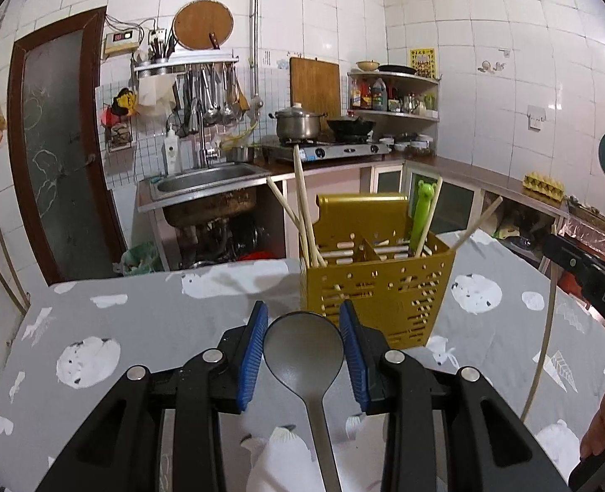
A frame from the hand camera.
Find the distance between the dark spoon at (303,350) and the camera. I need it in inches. about 4.5 in
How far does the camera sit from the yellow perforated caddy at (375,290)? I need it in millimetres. about 229 mm
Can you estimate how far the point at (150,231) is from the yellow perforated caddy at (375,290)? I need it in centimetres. about 149.6 cm
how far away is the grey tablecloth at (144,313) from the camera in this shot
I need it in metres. about 0.326 m
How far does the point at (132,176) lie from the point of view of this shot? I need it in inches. about 46.2 in
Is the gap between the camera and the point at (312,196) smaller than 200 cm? yes
